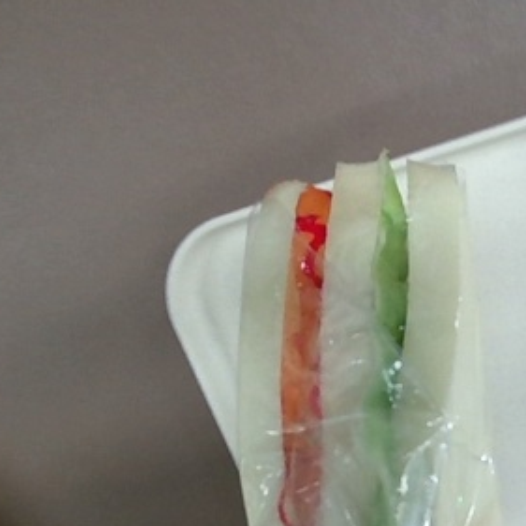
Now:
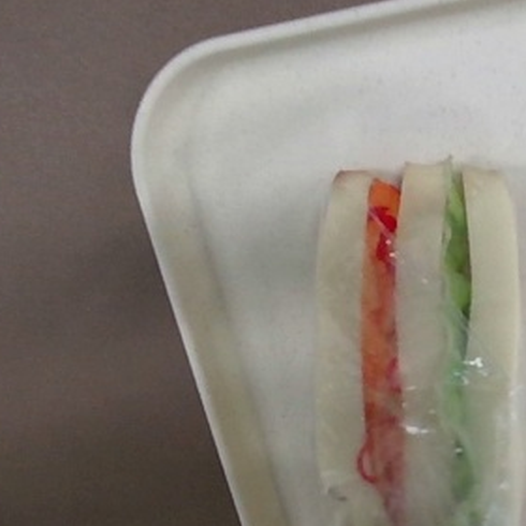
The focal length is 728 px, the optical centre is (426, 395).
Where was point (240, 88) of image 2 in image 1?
[238, 244]
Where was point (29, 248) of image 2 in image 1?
[96, 368]
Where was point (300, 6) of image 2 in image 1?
[273, 185]
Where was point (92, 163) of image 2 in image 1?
[137, 305]
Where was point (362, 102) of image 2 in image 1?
hidden
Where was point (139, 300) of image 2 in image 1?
[180, 396]
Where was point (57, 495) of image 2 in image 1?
out of view
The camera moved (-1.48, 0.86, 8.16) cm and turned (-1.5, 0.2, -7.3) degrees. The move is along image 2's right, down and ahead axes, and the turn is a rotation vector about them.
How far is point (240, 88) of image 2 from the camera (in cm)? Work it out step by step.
Same point in image 1: (238, 244)
Lens distortion: small
With the camera's turn undone = (238, 244) rotated by (1.5, -0.2, 7.3) degrees = (256, 201)
Shift in y = 201 - 88 = 113 px
Pixels from centre = 201 - 395 = -194 px
Depth = (focal length * move down - pixels from centre * move ahead) / shift = (728 * 0.86 - (-194) * 8.16) / 113 = (626.08 - (-1583.04)) / 113 = 2209.12 / 113 = 19.5 cm
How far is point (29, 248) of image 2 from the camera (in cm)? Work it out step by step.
Same point in image 1: (96, 368)
Lens distortion: small
With the camera's turn undone = (96, 368) rotated by (1.5, -0.2, 7.3) degrees = (100, 307)
Shift in x = 100 - 29 = 71 px
Pixels from centre = 100 - 426 = -326 px
Depth = (focal length * move right - pixels from centre * move ahead) / shift = (728 * (-1.48) - (-326) * 8.16) / 71 = (-1077.44 - (-2660.16)) / 71 = 1582.72 / 71 = 22.3 cm
